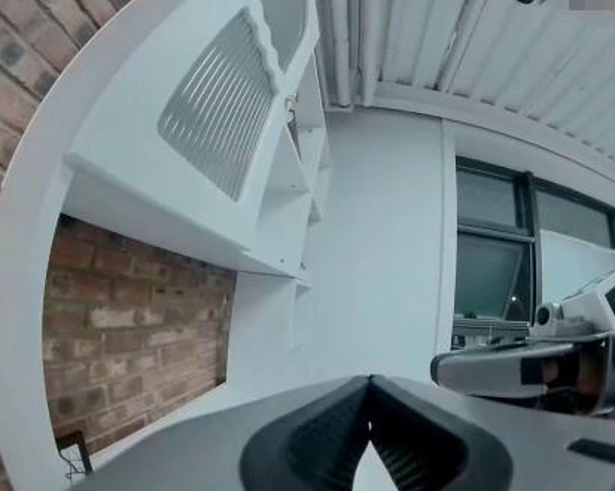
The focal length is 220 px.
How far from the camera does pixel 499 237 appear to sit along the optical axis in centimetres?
144.1

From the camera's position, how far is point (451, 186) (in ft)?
4.366

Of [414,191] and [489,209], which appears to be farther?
[489,209]

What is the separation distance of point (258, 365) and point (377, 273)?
84.3 centimetres

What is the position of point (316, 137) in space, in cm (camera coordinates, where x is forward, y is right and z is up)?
(89.4, 2.4, 44.3)

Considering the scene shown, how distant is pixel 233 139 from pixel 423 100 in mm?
1763

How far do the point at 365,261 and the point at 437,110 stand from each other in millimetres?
1293

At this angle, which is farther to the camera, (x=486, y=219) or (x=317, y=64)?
(x=486, y=219)

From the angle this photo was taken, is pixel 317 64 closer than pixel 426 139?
Yes

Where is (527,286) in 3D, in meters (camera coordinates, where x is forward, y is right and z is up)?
(1.312, 1.854, -0.316)

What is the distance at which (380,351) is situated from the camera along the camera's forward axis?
1159 millimetres

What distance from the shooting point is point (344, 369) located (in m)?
1.171

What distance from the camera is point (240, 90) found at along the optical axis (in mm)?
312

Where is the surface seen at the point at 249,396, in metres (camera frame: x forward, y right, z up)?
(0.708, -0.229, -0.525)

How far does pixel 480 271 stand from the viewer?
1.510 metres

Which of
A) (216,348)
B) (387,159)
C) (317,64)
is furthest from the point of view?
(387,159)

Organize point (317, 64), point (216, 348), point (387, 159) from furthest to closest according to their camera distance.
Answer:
point (387, 159), point (317, 64), point (216, 348)

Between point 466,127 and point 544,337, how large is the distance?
1958mm

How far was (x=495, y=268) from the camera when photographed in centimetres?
148.4

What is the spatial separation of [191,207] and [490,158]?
2.313m

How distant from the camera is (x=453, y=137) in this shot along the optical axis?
4.672ft

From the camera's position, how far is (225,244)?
1.188 ft

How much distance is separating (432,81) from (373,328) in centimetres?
189.0
